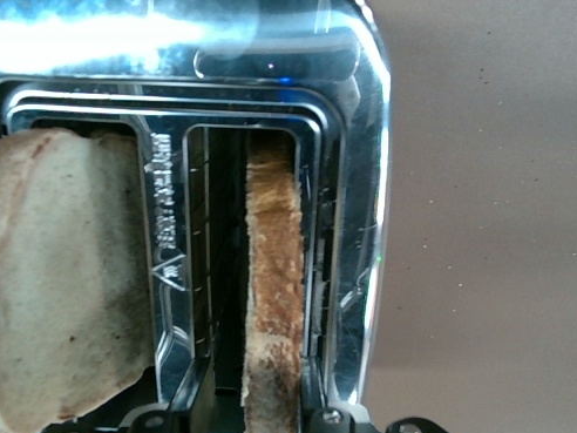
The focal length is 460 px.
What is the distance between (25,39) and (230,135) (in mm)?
74

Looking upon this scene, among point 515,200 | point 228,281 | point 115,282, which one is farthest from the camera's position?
point 515,200

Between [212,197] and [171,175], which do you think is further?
[212,197]

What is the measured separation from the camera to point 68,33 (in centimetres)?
13.4

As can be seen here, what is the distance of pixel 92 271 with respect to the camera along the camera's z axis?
0.512 feet

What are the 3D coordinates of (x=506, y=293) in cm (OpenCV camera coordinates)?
(17.4, 6.2, 36.5)

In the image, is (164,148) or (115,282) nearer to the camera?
(164,148)

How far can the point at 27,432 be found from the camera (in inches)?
5.29

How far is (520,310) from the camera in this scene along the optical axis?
0.369 m

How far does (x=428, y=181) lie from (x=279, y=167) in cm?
21.0

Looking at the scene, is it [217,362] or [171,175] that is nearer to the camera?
[171,175]

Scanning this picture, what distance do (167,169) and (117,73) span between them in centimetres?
3.3

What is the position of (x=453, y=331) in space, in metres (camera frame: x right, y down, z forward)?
(0.137, 0.096, 0.379)

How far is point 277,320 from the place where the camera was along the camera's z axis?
130 mm

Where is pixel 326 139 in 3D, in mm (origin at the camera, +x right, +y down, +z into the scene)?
(12, -24, 144)

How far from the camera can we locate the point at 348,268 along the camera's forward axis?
0.160m

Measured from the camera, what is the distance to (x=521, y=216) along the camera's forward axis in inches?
13.45

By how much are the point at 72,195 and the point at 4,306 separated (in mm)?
38

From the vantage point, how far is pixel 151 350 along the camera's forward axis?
196mm

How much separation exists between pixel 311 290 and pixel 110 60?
10.0 centimetres

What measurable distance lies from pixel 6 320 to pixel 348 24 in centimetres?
12.7

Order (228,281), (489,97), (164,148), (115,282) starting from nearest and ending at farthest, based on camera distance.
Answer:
1. (164,148)
2. (115,282)
3. (228,281)
4. (489,97)

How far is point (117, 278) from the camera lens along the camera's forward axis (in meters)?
0.170
